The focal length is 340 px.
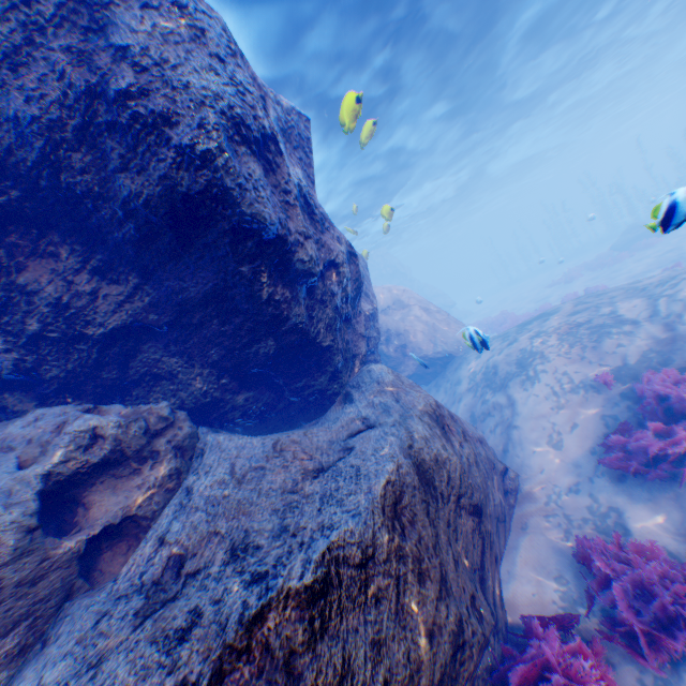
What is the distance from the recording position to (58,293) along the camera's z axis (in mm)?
4047

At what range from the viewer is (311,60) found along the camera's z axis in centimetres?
1083

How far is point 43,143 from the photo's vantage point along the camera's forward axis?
3.45m

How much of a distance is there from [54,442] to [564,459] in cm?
812

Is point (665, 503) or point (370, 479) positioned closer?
point (370, 479)

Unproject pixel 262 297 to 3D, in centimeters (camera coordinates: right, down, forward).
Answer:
(-111, -62, 468)

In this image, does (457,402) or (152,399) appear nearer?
(152,399)

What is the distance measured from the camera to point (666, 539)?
4820 millimetres

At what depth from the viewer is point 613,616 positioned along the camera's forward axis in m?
4.17

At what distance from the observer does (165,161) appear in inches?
138

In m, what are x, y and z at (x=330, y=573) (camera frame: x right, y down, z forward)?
(-0.08, 1.59, 2.36)

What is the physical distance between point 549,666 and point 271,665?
3.51 meters

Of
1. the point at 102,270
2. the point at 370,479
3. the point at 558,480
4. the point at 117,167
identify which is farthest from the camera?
the point at 558,480

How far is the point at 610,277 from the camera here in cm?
2162

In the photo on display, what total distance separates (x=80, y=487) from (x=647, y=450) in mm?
7765

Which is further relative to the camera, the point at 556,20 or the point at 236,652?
the point at 556,20

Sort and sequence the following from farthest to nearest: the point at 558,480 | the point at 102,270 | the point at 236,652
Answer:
the point at 558,480, the point at 102,270, the point at 236,652

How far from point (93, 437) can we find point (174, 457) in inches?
36.2

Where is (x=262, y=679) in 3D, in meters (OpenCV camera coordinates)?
(-0.45, 1.88, 1.92)

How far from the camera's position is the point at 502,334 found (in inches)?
496

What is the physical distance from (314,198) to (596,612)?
729 cm

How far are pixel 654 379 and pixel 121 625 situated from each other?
27.1 feet

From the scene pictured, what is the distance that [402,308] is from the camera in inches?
659
